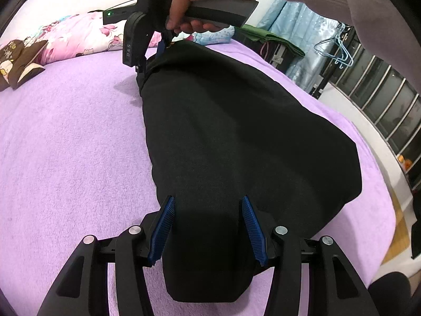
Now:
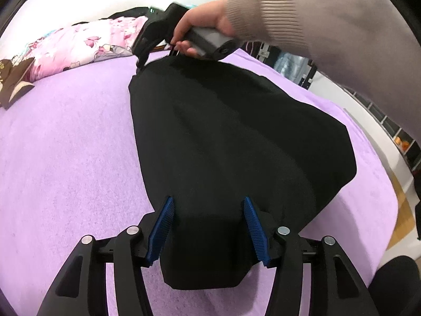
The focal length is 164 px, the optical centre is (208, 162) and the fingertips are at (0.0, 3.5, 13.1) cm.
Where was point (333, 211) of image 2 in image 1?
[335, 221]
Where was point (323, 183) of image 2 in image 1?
[329, 197]
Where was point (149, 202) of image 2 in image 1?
[157, 199]
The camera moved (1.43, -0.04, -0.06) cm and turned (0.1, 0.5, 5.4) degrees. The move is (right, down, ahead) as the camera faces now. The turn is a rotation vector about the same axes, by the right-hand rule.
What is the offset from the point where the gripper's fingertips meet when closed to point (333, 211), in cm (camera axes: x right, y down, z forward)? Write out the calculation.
Match in image 1: (335, 221)
Lens distortion: too large to triangulate
Depth ~ 20.7 cm
Right of the camera ~ 21.2 cm
Down from the camera ~ 8.2 cm
Offset = (right, down, depth) - fingertips = (21.2, 8.2, 20.7) - (0.0, 3.5, 13.1) = (21.2, 4.7, 7.6) cm
Between the fingers? no
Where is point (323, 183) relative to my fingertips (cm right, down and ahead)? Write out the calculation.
Match in image 1: (329, 197)
Lens distortion: too large to triangulate
Depth ~ 13.7 cm
Right of the camera ~ 11.7 cm
Down from the camera ~ 2.2 cm
Offset = (right, down, depth) - fingertips = (11.7, 2.2, 13.7) - (0.0, 3.5, 13.1) = (11.7, -1.3, 0.6) cm
Between the fingers? no
